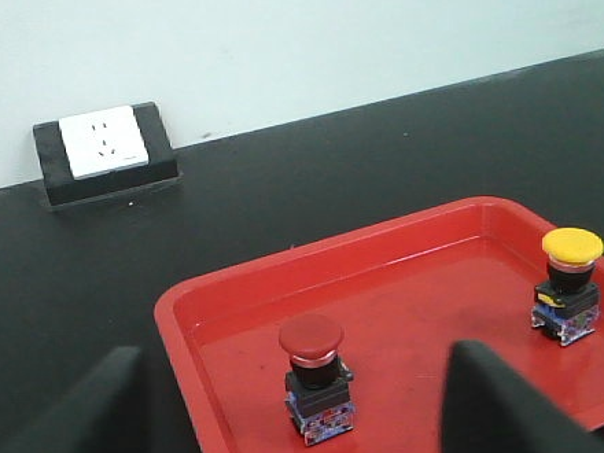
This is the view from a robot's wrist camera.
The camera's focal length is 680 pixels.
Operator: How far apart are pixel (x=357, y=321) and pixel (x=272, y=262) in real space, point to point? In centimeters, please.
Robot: Straight line: 8.8 cm.
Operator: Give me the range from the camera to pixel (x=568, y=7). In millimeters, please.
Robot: It's roughly 1019 mm from the lens.
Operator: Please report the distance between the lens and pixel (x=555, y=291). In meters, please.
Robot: It's roughly 0.469 m from the lens.
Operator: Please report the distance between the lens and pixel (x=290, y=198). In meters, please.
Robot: That's 0.733 m.
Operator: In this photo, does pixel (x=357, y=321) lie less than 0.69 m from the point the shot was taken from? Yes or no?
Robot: Yes.
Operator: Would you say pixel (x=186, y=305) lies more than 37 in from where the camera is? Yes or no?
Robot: No.
